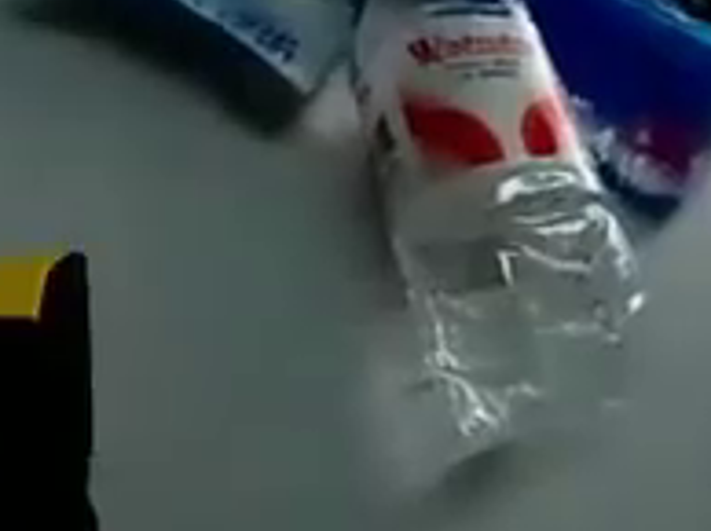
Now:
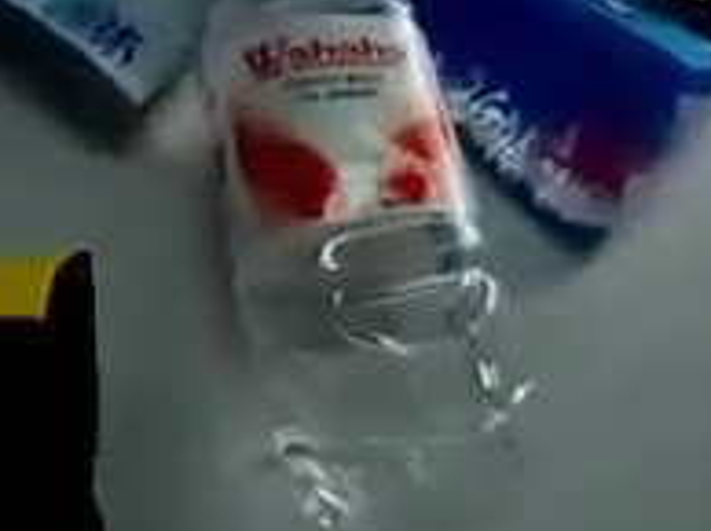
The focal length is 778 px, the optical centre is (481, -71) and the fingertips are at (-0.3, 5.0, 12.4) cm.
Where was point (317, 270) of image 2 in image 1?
[479, 209]
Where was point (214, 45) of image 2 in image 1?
[368, 45]
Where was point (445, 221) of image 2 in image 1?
[574, 173]
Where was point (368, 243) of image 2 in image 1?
[521, 188]
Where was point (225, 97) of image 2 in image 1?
[387, 82]
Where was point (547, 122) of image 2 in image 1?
[626, 115]
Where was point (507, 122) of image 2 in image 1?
[591, 117]
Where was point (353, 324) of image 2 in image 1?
[504, 262]
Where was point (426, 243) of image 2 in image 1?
[562, 190]
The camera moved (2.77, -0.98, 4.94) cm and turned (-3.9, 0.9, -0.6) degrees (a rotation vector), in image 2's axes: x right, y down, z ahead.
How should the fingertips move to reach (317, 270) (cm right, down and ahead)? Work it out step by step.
In image 1: (479, 209)
Lens distortion: too large to triangulate
Estimated depth ≈ 13.8 cm
Right of the camera ≈ -3.2 cm
Down from the camera ≈ 6.6 cm
Offset = (right, down, depth) - fingertips = (-3.2, 6.6, 13.8) - (-0.3, 5.0, 12.4) = (-2.9, 1.6, 1.4) cm
Between the fingers? maybe
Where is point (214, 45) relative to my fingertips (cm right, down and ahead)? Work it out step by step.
In image 1: (368, 45)
Lens distortion: too large to triangulate
Estimated depth ≈ 17.4 cm
Right of the camera ≈ -6.3 cm
Down from the camera ≈ 2.8 cm
Offset = (right, down, depth) - fingertips = (-6.3, 2.8, 17.4) - (-0.3, 5.0, 12.4) = (-6.0, -2.2, 5.0) cm
Between the fingers? no
